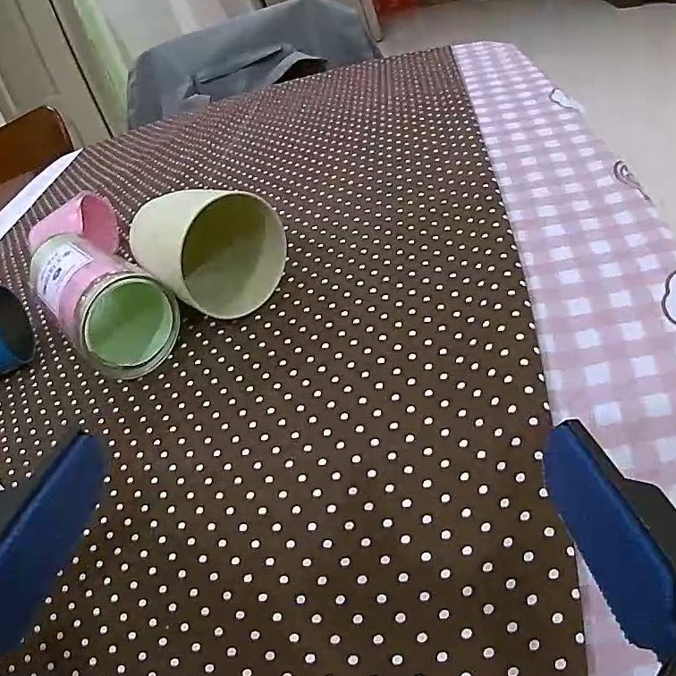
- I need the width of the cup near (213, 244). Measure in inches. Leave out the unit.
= 4.0
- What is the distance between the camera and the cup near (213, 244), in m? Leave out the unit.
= 0.377
